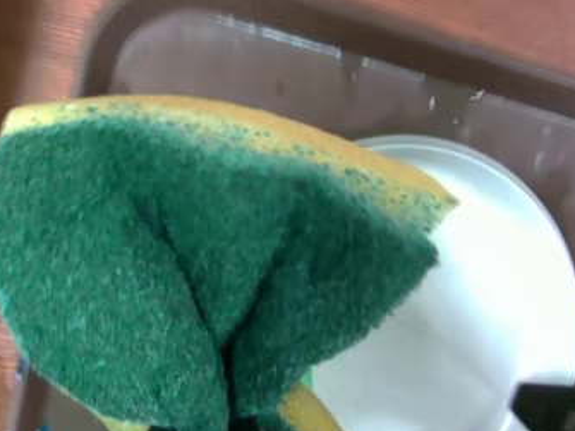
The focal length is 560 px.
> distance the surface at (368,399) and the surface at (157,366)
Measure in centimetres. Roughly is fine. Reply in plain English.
A string stretched from the surface at (368,399) to the surface at (157,366) would measure 20 cm.
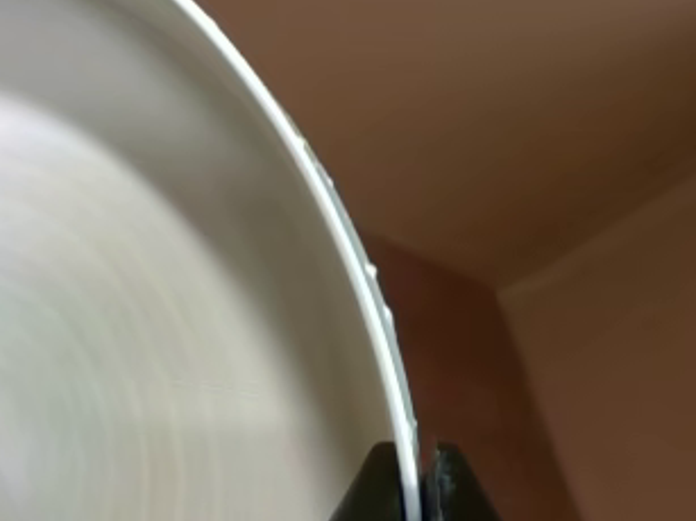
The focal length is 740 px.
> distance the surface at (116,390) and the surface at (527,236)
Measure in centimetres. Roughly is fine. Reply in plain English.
A string stretched from the surface at (116,390) to the surface at (527,236) would measure 78 cm.
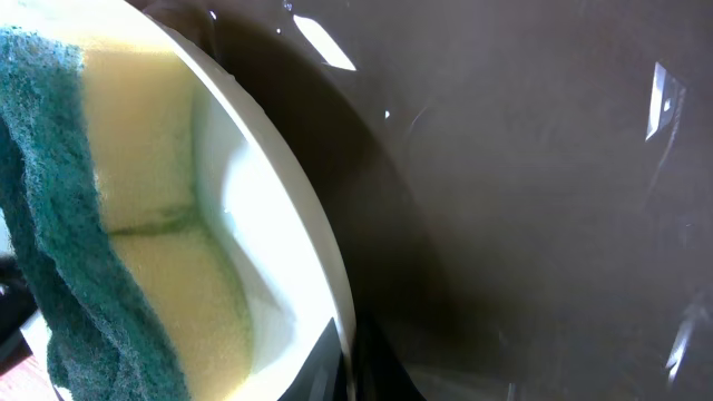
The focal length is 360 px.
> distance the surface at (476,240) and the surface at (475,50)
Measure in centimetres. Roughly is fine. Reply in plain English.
A string stretched from the surface at (476,240) to the surface at (475,50) would measure 4 cm.
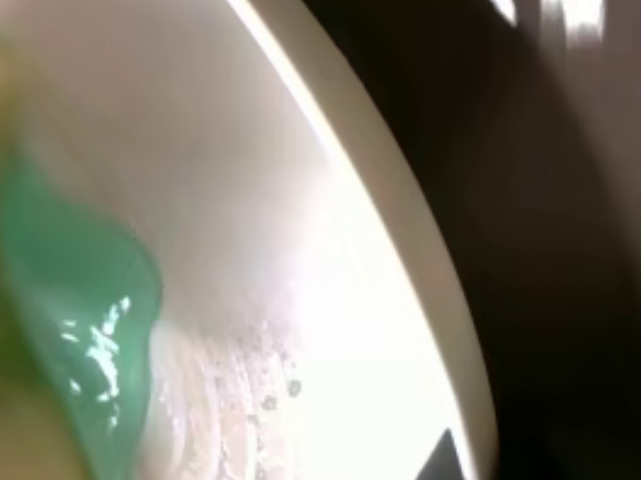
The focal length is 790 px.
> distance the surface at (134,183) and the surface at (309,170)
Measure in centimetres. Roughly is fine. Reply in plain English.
A string stretched from the surface at (134,183) to the surface at (309,170) would measure 3 cm.
